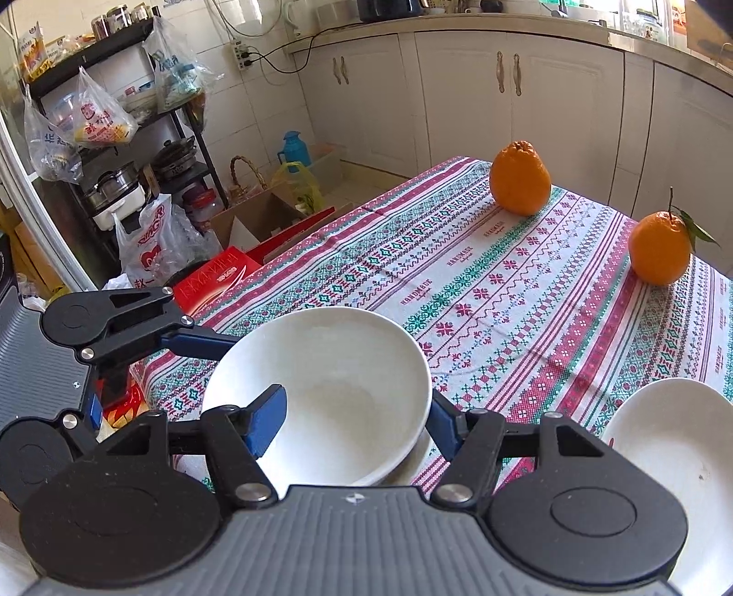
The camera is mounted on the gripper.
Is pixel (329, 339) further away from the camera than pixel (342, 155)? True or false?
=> False
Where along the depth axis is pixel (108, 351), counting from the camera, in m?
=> 0.132
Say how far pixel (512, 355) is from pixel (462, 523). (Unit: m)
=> 0.234
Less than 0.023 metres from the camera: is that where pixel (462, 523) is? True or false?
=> False
